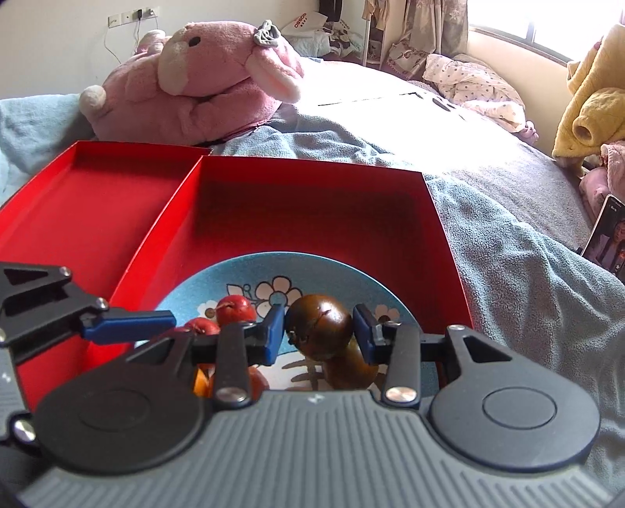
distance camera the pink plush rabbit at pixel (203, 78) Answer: Close to 14.1 in.
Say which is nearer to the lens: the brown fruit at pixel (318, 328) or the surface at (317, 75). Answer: The brown fruit at pixel (318, 328) is the nearer one.
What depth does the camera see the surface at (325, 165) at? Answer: 11.1 in or so.
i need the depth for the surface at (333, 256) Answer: Depth: 10.0 in.
